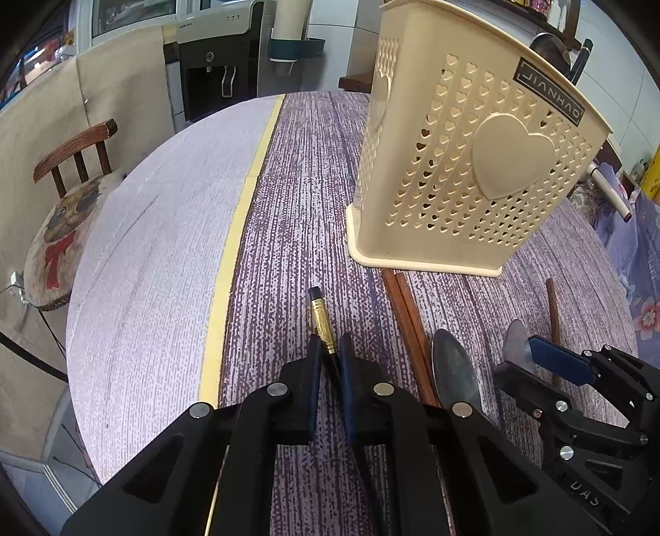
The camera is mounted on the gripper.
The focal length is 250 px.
- Please compare the point at [279, 429] and the point at [311, 194] and say which is nearer to the camera.
- the point at [279, 429]
- Estimate the distance from the camera to the cream utensil holder located at [466, 165]. I need it in millimeters. No need to be exact.
- 98 mm
- How much farther away does the point at [370, 286] sit than the point at [293, 420]? I need it in millimeters. No need to be exact.
- 88 mm
- Work out how far the point at [178, 328] is from the camera's viewpoint. I need it in millimeters. No need to be exact.
- 123 mm
